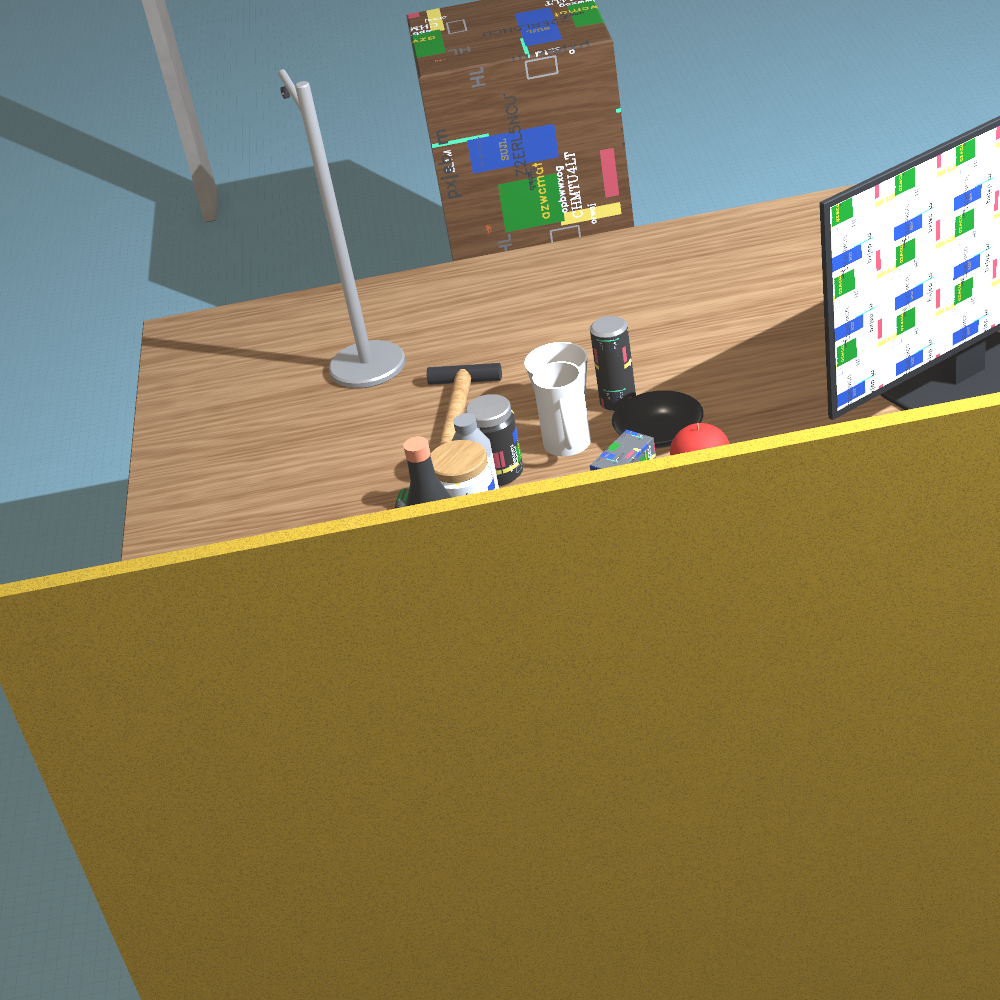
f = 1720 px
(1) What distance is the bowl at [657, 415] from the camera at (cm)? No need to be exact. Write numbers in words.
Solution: Two hundred forty-four centimetres
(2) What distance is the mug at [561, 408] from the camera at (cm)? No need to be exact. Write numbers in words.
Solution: Two hundred thirty-three centimetres
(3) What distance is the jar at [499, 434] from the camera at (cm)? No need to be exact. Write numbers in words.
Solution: Two hundred thirty-two centimetres
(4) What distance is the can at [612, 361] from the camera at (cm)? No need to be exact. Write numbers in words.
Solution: Two hundred forty-one centimetres
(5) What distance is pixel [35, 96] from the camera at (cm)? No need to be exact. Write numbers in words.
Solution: Five hundred forty-four centimetres
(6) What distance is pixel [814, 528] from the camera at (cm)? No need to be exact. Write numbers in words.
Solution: One hundred seventy-six centimetres
